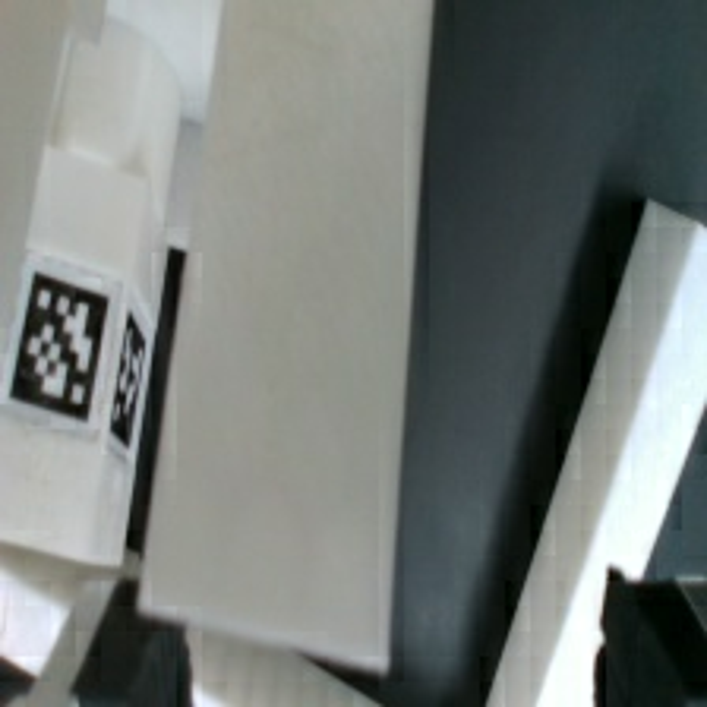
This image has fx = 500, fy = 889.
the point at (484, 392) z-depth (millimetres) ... 196
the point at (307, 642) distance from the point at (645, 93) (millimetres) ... 171
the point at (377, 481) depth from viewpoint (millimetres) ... 66
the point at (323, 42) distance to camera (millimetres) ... 72
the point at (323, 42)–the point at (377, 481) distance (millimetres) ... 36
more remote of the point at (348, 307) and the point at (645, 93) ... point at (645, 93)
